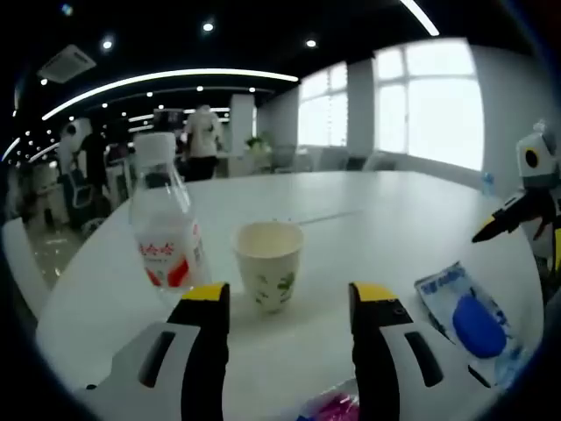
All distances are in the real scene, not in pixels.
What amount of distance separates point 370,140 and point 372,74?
1152 millimetres

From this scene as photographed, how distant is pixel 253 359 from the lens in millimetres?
117

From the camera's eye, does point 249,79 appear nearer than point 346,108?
No

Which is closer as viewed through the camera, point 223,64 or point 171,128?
point 171,128

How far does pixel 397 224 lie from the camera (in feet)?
1.276

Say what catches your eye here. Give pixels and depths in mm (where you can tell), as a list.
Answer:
- water bottle (165, 219)
- paper cup (269, 264): 147 mm
- white table (387, 219): 415 mm

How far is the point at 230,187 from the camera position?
2.338 feet

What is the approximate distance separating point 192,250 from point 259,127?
19.361 ft

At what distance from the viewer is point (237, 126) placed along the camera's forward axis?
194.44 inches

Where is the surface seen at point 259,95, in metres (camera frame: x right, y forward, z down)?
(-0.885, 5.053, -3.430)

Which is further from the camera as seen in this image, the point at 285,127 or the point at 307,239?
the point at 285,127

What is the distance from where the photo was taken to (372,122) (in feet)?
8.151

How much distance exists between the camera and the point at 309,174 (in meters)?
1.047

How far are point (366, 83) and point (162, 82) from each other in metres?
4.437

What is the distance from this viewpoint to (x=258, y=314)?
16.9 cm

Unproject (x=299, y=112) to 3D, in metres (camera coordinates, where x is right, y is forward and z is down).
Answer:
(0.275, 4.235, -2.298)

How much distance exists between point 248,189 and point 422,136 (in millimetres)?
2380

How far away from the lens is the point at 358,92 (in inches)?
101.39
